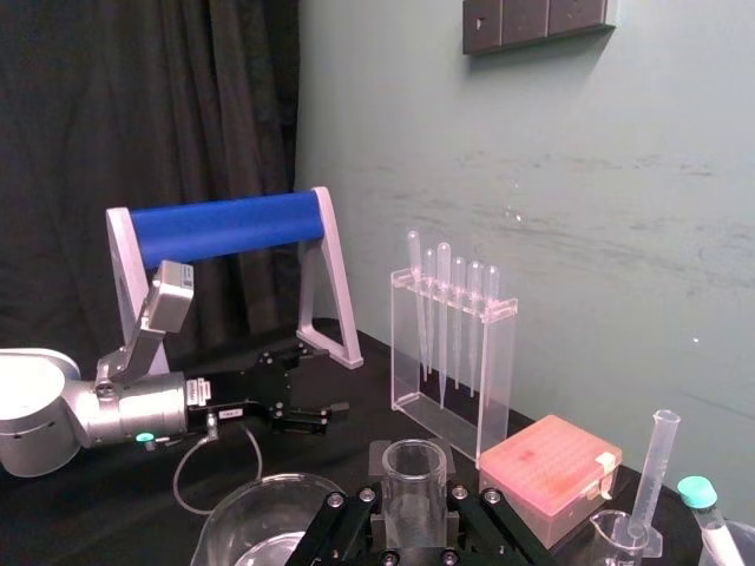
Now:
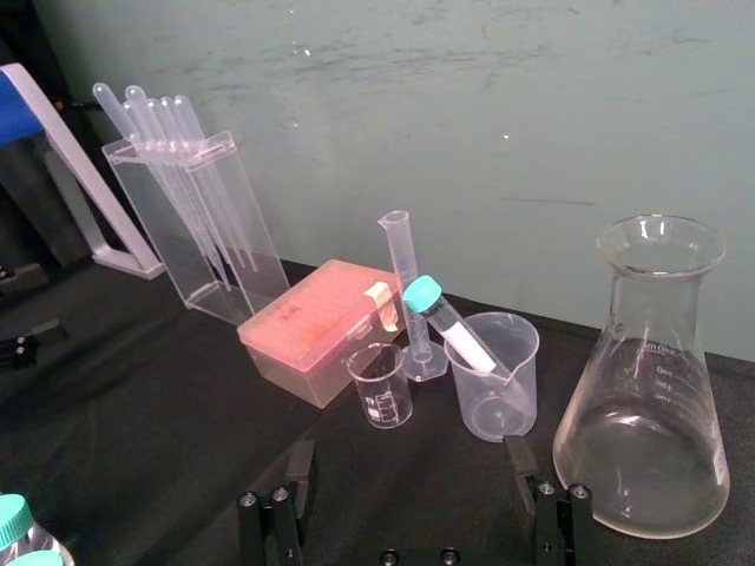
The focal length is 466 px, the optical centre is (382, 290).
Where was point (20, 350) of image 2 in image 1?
[324, 422]
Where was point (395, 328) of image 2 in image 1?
[607, 496]
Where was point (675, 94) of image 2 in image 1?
out of view
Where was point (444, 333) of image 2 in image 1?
[705, 531]
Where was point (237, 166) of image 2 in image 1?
[511, 325]
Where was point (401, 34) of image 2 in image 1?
[616, 232]
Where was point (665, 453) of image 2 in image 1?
out of view
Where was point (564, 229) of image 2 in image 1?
[736, 438]
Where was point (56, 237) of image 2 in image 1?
[257, 302]
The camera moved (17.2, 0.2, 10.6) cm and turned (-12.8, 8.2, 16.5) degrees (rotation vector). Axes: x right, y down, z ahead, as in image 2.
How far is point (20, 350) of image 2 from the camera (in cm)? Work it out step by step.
Same point in image 1: (324, 422)
Lens distortion: small
Corrected for the turn = (324, 422) rotated by (12.8, -8.2, -16.5) degrees = (284, 338)
Disparity in x = 284 - 20 = 264 px
Pixels from centre = 284 - 382 = -98 px
Depth = (focal length * move right - pixels from centre * move ahead) / disparity = (466 * 17.2 - (-98) * 10.6) / 264 = (8015.2 - (-1038.8)) / 264 = 9054 / 264 = 34.3 cm
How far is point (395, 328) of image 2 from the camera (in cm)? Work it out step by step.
Same point in image 1: (607, 496)
Lens distortion: small
Corrected for the turn = (607, 496) rotated by (12.8, -8.2, -16.5) degrees = (550, 320)
Disparity in x = 550 - 395 = 155 px
Pixels from centre = 550 - 382 = 168 px
Depth = (focal length * move right - pixels from centre * move ahead) / disparity = (466 * 17.2 - 168 * 10.6) / 155 = (8015.2 - 1780.8) / 155 = 6234.4 / 155 = 40.2 cm
